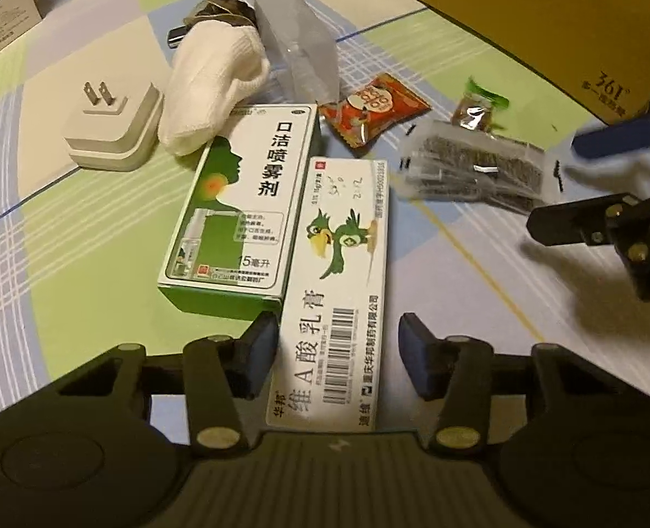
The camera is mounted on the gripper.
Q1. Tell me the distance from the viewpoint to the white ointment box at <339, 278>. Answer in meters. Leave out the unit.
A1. 0.165

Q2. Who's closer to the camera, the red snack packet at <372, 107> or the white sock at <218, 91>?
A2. white sock

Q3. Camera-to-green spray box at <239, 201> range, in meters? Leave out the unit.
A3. 0.181

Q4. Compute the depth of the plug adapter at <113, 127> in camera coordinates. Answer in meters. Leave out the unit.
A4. 0.218

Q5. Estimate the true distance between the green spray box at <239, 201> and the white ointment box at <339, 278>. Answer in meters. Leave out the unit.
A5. 0.058

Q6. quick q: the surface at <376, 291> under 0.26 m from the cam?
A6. Yep.

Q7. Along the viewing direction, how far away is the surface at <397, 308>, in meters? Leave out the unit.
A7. 0.185

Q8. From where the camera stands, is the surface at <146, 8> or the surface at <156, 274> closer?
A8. surface at <156, 274>

